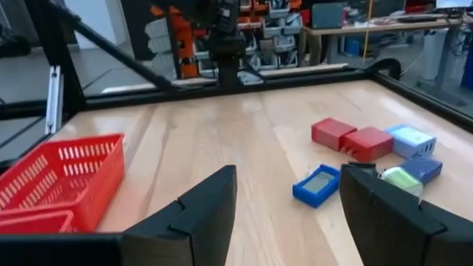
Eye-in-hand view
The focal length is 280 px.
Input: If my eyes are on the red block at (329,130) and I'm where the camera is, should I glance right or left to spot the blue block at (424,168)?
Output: Right.
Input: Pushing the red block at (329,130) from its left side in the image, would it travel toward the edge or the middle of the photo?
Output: The edge.
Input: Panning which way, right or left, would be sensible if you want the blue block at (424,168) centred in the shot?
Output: Right.
